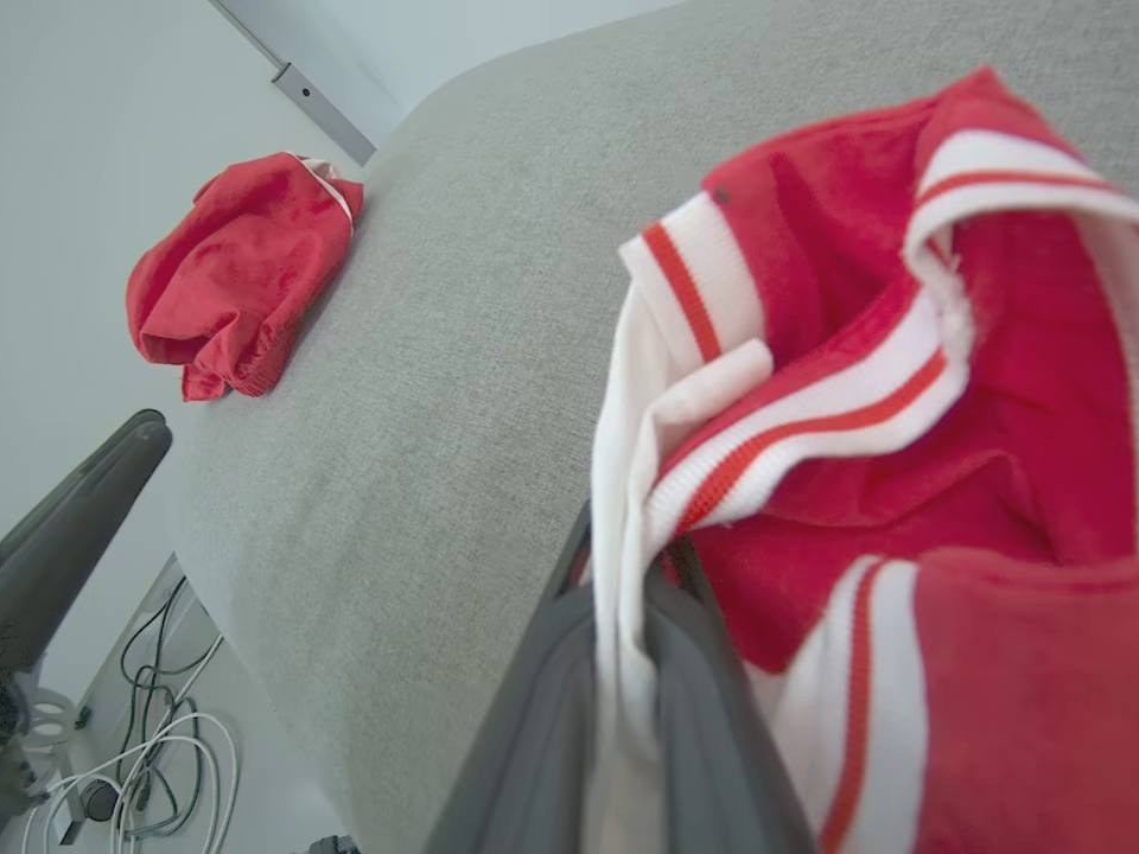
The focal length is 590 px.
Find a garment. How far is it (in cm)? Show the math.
Pixel: (228, 282)
Opposite edges: (184, 364), (297, 157)
Apparent size = √((297 - 184)² + (364 - 157)²) = 236 px
Physical size ≈ 15.5 cm
Distance from the camera = focal length · physical size / apparent size = 590 · 15.5 / 236 = 38.8 cm
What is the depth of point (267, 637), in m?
0.269
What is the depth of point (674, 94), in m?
0.273
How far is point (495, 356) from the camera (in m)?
0.246
